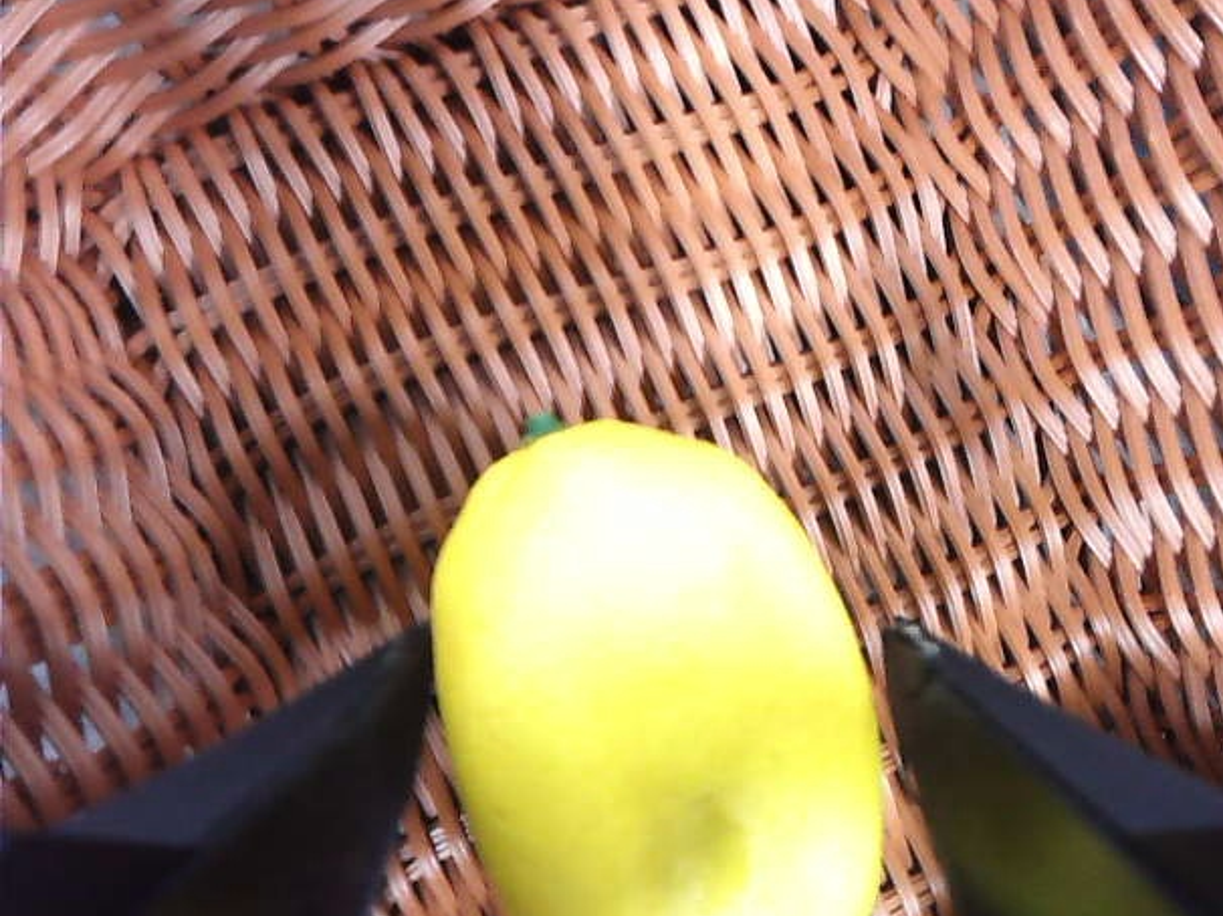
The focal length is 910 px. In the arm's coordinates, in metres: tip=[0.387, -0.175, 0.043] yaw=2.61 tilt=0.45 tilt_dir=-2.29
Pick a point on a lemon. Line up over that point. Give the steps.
Lemon: at (658, 687)
Where the gripper would land: (660, 650)
Error right in the picture ≈ -0.003 m
Error up in the picture ≈ -0.001 m
Picture right, in the arm's axes = (cos(yaw), sin(yaw)) = (cos(2.61), sin(2.61)) = (-0.862, 0.507)
Picture up, in the arm's axes = (-sin(yaw), cos(yaw)) = (-0.507, -0.862)
Move = error right * picture right + error up * picture up = -0.003 * (-0.862, 0.507) + (-0.001) * (-0.507, -0.862) = (0.003, -0.001) m
Target = tip + move = (0.387, -0.175) + (0.003, -0.001) = (0.390, -0.176) m
Length of the move = sqrt(0.003^2 + (-0.001)^2) = 0.003 m
Lined up already (within 0.02 m)? 0.003 < 0.02, so yes
